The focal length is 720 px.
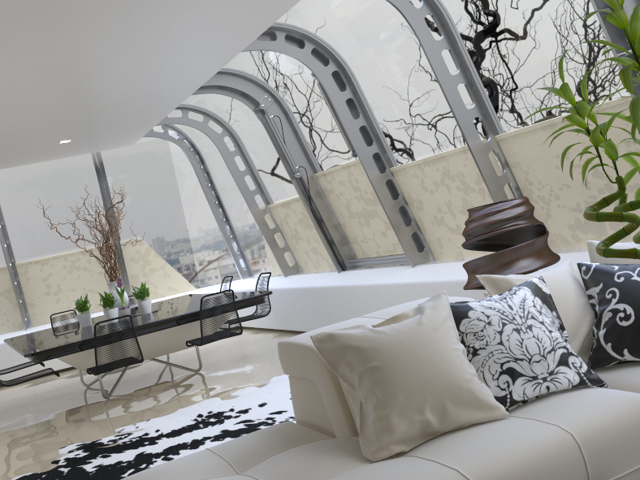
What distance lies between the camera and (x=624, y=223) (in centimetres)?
517

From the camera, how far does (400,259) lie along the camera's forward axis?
25.0 feet

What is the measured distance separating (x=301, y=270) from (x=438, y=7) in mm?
5075

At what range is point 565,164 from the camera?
532 centimetres

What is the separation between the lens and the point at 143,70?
5.94 meters

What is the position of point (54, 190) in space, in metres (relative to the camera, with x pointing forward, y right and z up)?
(10.63, -3.93, 0.74)

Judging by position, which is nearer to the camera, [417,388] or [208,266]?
[417,388]

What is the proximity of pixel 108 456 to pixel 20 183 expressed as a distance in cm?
635

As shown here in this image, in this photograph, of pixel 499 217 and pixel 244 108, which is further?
pixel 244 108

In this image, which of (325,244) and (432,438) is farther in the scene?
(325,244)

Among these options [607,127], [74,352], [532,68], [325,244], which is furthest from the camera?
[325,244]

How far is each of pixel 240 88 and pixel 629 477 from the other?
251 inches

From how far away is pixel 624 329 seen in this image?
9.95 ft

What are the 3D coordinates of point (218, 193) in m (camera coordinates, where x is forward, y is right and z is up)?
(11.25, -1.60, 0.73)

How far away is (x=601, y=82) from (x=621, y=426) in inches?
115

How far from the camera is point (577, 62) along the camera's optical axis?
16.0ft

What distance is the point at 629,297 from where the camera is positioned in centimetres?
307

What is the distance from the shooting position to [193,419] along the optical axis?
5.85 m

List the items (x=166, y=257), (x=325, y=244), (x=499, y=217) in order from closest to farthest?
(x=499, y=217) → (x=325, y=244) → (x=166, y=257)

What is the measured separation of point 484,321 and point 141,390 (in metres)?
5.60

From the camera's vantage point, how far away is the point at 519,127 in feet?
18.4

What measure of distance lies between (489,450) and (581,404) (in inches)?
18.9

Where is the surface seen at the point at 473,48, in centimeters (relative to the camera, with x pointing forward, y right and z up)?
(558, 119, 149)
